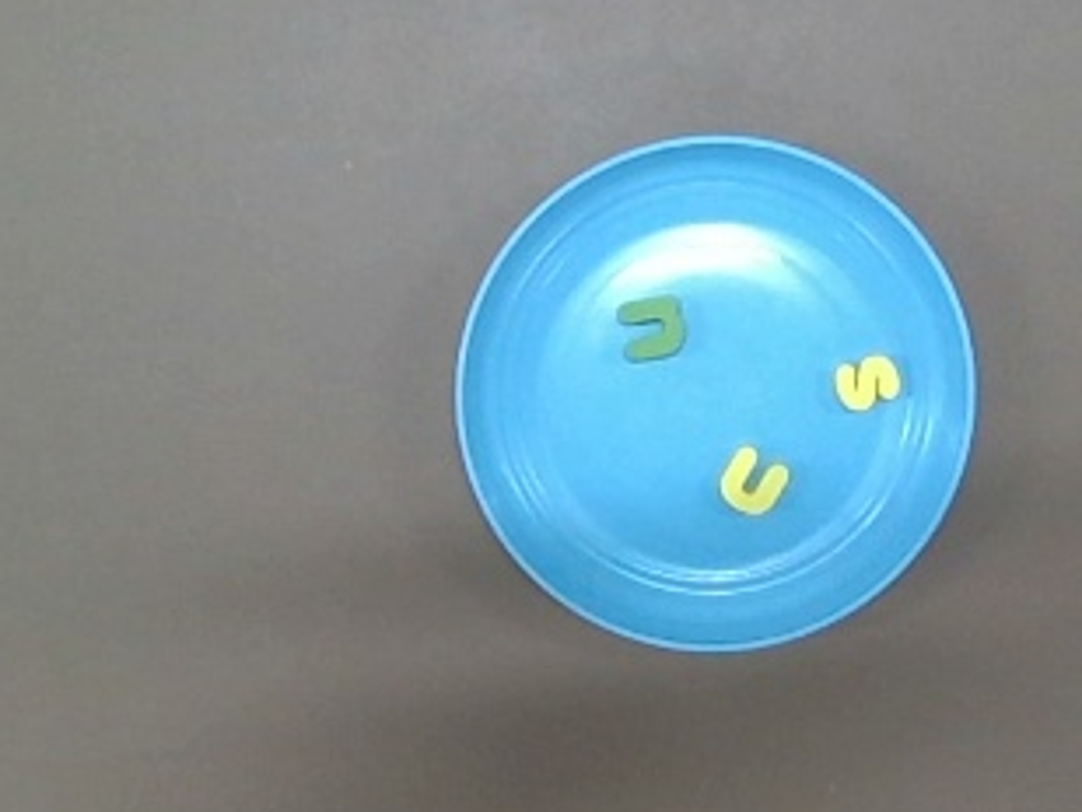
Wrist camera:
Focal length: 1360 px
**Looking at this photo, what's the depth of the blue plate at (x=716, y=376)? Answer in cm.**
It's about 53.3 cm away.

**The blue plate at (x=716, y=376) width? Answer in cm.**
Roughly 19.6 cm.

